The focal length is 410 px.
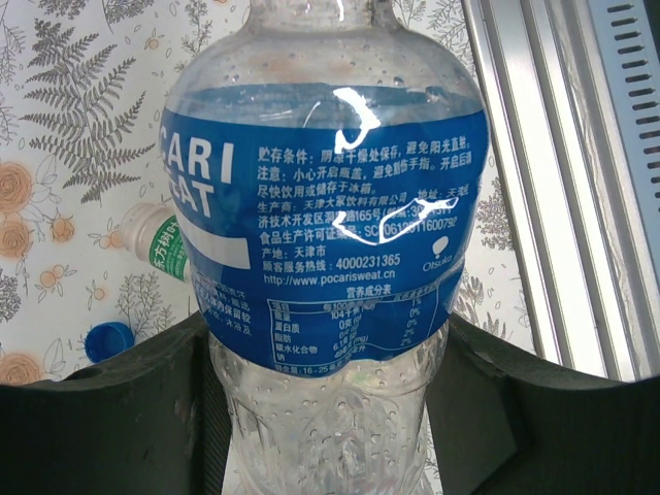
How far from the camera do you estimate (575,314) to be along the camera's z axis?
0.29 m

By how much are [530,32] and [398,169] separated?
1.058 feet

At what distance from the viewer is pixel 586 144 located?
295 mm

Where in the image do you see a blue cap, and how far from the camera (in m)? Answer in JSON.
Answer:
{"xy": [108, 340], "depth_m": 0.292}

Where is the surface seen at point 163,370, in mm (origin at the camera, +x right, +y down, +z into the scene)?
(-32, 24, 79)

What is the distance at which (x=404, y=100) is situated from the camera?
6.1cm

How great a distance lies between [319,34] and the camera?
69mm

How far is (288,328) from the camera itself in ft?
0.22

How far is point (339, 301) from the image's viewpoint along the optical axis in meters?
0.07

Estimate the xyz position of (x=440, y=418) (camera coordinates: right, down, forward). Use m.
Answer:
(0.032, 0.047, 0.110)

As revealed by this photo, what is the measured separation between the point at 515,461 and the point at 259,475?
0.07 metres

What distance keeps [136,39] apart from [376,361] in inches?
13.47

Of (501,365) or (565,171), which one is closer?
(501,365)

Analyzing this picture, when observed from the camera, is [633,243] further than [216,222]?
Yes

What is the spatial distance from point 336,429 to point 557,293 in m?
0.26

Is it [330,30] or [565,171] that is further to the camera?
[565,171]

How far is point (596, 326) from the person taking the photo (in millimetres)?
285

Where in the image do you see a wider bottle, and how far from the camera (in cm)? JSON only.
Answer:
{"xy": [155, 242], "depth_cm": 25.8}

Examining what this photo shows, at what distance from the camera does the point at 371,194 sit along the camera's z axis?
6.0 centimetres
